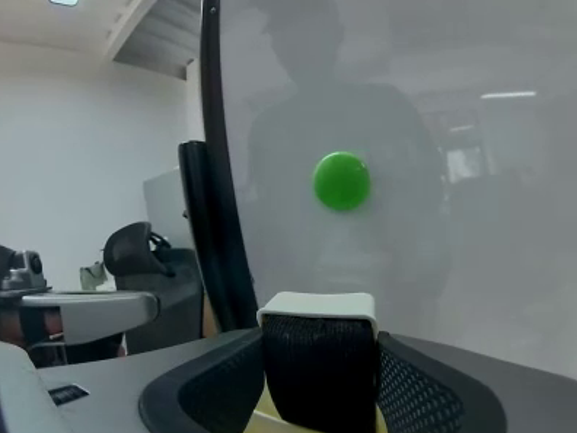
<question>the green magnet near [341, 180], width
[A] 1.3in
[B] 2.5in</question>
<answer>[A] 1.3in</answer>
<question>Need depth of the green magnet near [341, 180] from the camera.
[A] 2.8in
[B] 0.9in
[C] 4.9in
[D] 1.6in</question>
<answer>[C] 4.9in</answer>
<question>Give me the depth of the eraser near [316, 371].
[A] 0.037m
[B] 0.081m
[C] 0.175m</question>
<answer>[B] 0.081m</answer>
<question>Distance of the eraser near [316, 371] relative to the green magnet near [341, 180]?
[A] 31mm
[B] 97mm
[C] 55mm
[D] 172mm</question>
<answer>[B] 97mm</answer>
